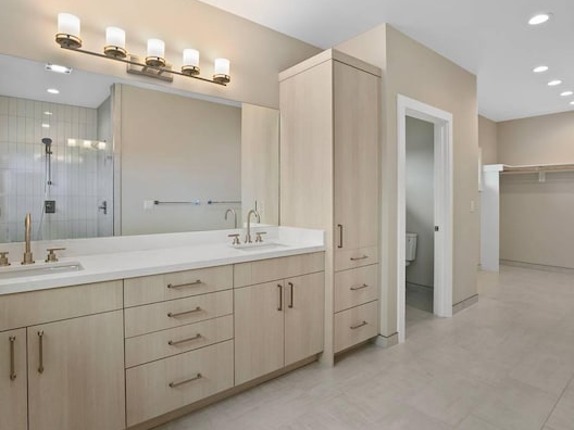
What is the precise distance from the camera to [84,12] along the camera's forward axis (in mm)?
1985

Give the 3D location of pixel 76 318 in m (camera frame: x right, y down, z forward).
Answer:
(-0.93, 0.46, 1.51)

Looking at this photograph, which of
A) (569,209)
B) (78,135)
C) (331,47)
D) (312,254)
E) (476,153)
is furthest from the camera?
(569,209)

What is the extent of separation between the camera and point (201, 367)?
188cm

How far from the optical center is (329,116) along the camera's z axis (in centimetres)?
237

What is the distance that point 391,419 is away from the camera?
1.84 m

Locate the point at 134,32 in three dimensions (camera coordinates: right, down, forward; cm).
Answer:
(-98, -118, 216)

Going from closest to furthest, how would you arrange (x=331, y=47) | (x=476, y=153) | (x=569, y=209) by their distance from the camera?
(x=331, y=47) → (x=476, y=153) → (x=569, y=209)

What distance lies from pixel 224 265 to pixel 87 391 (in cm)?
85

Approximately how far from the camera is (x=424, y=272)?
4.41 meters

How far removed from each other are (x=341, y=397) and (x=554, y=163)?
5.68 m

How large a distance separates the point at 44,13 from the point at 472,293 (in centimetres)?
454

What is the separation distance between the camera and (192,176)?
2.47 m

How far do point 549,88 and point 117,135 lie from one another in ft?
16.8

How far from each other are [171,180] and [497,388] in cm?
258

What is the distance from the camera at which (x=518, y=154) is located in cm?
585

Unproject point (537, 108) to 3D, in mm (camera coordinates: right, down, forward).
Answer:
(3973, -1698, 5146)

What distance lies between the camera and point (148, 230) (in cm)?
226

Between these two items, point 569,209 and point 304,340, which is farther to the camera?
point 569,209

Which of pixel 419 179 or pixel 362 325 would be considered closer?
pixel 362 325

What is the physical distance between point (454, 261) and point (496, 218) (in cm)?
259

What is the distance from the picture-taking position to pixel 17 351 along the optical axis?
4.58 ft

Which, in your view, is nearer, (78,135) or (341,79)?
(78,135)
